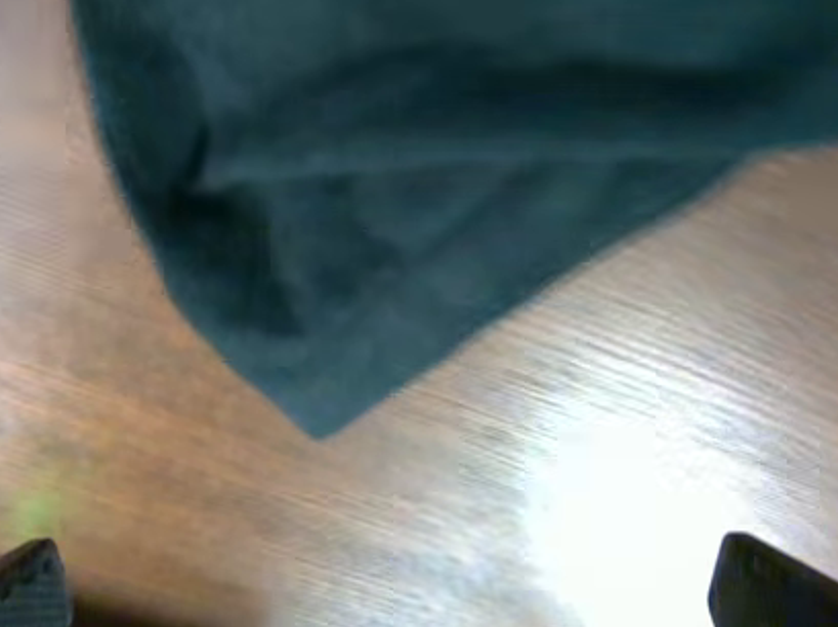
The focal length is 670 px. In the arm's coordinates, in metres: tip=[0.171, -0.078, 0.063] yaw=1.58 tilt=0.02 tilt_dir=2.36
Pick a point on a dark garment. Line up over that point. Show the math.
Dark garment: at (396, 132)
Spot straight below the gripper: (391, 339)
Offset right in the picture ~ 0.000 m
Offset up in the picture ~ 0.050 m
Picture right, in the arm's axes = (cos(yaw), sin(yaw)) = (cos(1.58), sin(1.58)) = (-0.009, 1.000)
Picture up, in the arm's axes = (-sin(yaw), cos(yaw)) = (-1.000, -0.009)
Move = offset right * picture right + offset up * picture up = 0.000 * (-0.009, 1.000) + 0.050 * (-1.000, -0.009) = (-0.050, 0.000) m
Target = tip + move = (0.171, -0.078) + (-0.050, 0.000) = (0.121, -0.078) m
Distance to move = sqrt((-0.050)**2 + 0.000**2) = 0.050 m
Lined up already (within 0.02 m)? 0.050 >= 0.02, so no
